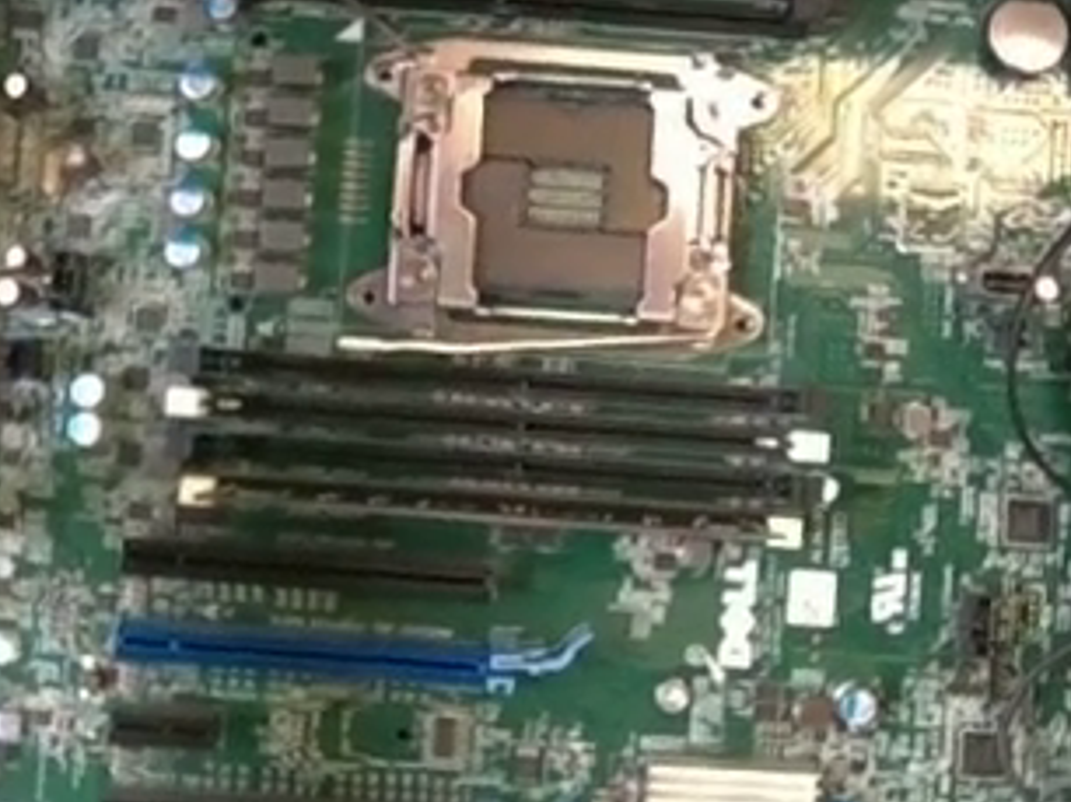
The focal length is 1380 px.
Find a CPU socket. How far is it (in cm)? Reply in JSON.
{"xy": [565, 176], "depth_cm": 34.2}
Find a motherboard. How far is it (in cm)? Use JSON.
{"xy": [481, 457], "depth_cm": 33.7}
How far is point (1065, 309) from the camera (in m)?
0.342
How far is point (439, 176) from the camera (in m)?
0.338
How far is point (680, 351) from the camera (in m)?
0.340
